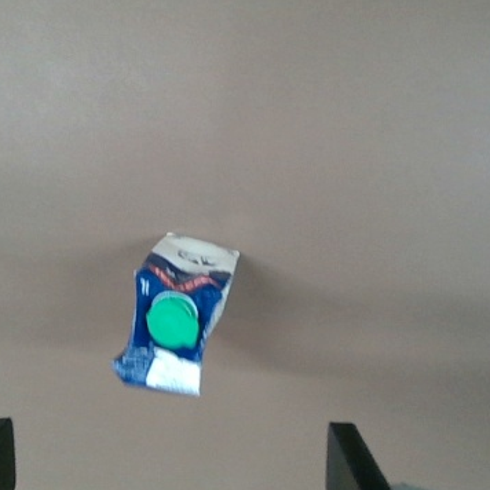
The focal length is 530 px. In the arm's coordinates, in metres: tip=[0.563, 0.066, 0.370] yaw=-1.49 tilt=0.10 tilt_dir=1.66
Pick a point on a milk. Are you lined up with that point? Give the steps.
Milk: at (175, 317)
Going straight down, the gripper lands at: (225, 288)
Offset right in the picture: about -0.028 m
Offset up in the picture: about -0.008 m
Picture right, in the arm's axes = (cos(yaw), sin(yaw)) = (cos(-1.49), sin(-1.49)) = (0.081, -0.997)
Picture up, in the arm's axes = (-sin(yaw), cos(yaw)) = (0.997, 0.081)
Move = offset right * picture right + offset up * picture up = -0.028 * (0.081, -0.997) + (-0.008) * (0.997, 0.081) = (-0.010, 0.027) m
Goal = tip + move = (0.563, 0.066) + (-0.010, 0.027) = (0.553, 0.093) m
Length of the move = sqrt((-0.010)^2 + 0.027^2) = 0.029 m
Lined up (within 0.02 m)? 0.029 >= 0.02, so no
